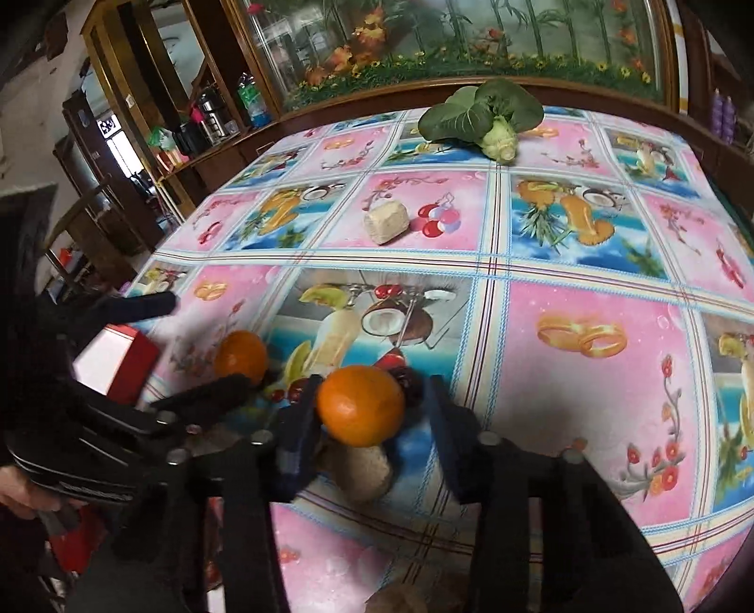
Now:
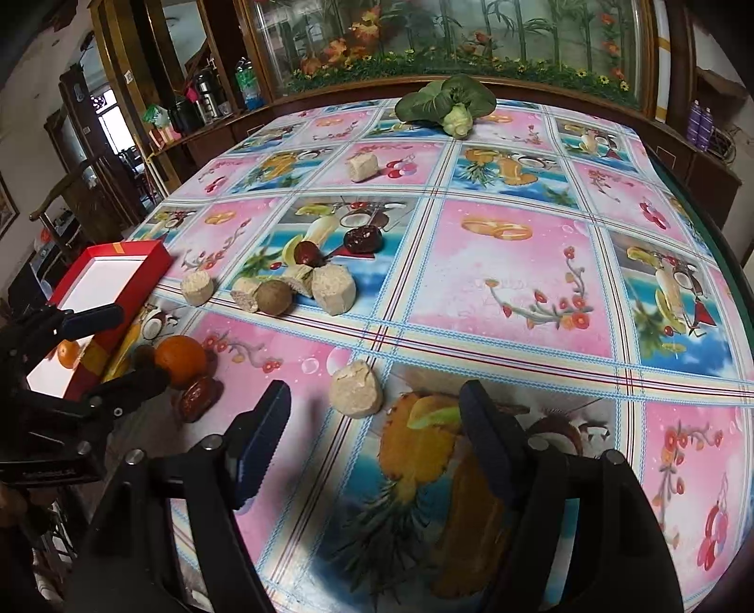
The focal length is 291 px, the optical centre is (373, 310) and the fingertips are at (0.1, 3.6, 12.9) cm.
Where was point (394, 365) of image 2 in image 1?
[444, 573]
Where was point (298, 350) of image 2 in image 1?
[318, 541]
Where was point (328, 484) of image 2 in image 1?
out of view
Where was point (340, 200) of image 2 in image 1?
[359, 278]
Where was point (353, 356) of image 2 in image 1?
[391, 560]
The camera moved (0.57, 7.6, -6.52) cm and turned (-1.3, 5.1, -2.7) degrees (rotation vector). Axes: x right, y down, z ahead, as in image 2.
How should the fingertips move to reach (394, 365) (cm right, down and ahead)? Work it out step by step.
Same point in image 1: (444, 573)
Lens distortion: too large to triangulate
Estimated depth ≈ 14.5 cm
Right of the camera = (x - centre x) × depth / focal length = (394 - 373) × 14.5 / 291 = 1.0 cm
Down from the camera = (y - centre y) × depth / focal length = (365 - 310) × 14.5 / 291 = 2.7 cm
Offset = (right, down, depth) - fingertips = (1.0, 2.7, 14.5) - (0.1, 3.6, 12.9) = (0.9, -0.9, 1.6) cm
Between the fingers? no
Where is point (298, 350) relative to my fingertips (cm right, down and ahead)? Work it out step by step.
Same point in image 1: (318, 541)
Lens distortion: too large to triangulate
Estimated depth ≈ 16.0 cm
Right of the camera ≈ -4.3 cm
Down from the camera ≈ 2.2 cm
Offset = (right, down, depth) - fingertips = (-4.3, 2.2, 16.0) - (0.1, 3.6, 12.9) = (-4.4, -1.4, 3.1) cm
Between the fingers? no
